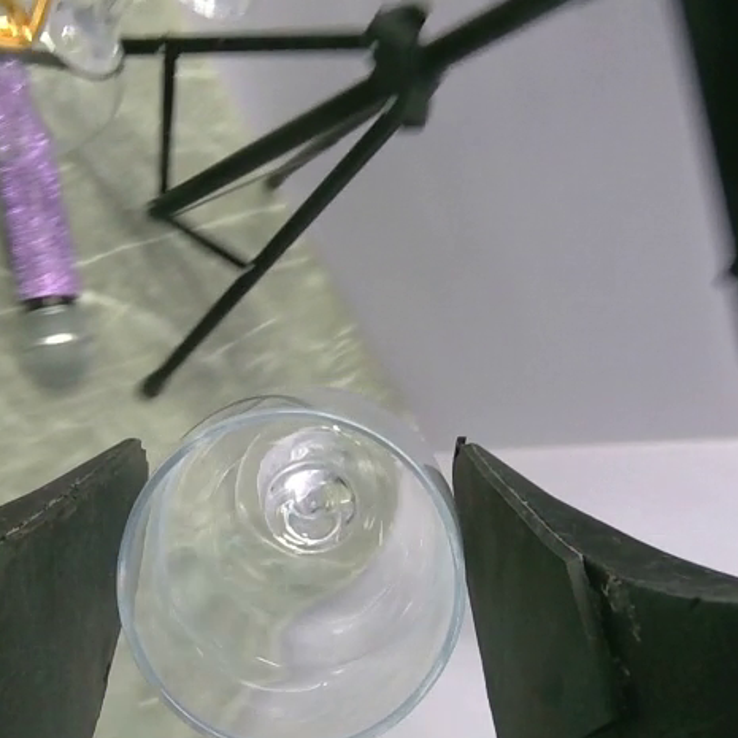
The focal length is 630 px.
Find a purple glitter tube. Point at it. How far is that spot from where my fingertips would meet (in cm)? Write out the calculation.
Where the fingertips would meet: at (300, 455), depth ≈ 14.9 cm
Purple glitter tube: at (42, 246), depth ≈ 44.9 cm
Ahead = object depth - fingertip depth = 44.9 - 14.9 = 30.0 cm
Right of the fingertips ≈ -19.8 cm
Down from the fingertips ≈ -11.3 cm
Straight-line distance = sqrt(ahead^2 + right^2 + down^2) = sqrt(30.0^2 + (-19.8)^2 + (-11.3)^2) = 37.7 cm
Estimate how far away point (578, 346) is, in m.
0.627
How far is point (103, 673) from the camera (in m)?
0.118
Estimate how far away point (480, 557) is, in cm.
12.2
